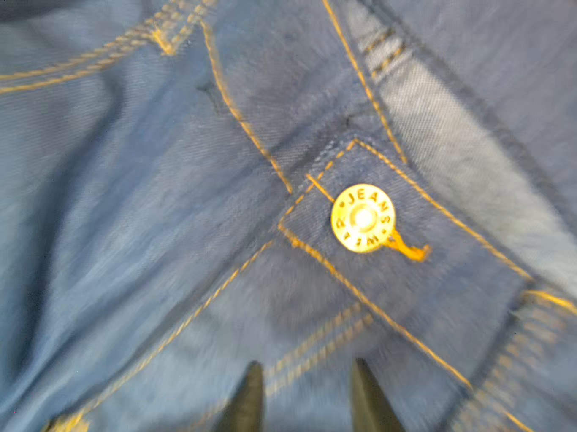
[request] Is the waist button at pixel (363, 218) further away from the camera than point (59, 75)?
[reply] No.
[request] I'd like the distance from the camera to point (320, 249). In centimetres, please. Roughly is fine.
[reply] 11 centimetres.
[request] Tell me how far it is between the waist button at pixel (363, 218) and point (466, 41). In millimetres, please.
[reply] 63 millimetres.
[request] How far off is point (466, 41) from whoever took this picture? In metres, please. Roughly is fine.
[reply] 0.09 metres.
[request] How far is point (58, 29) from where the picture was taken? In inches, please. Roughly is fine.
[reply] 5 inches.
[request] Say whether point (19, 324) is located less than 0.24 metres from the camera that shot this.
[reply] Yes.
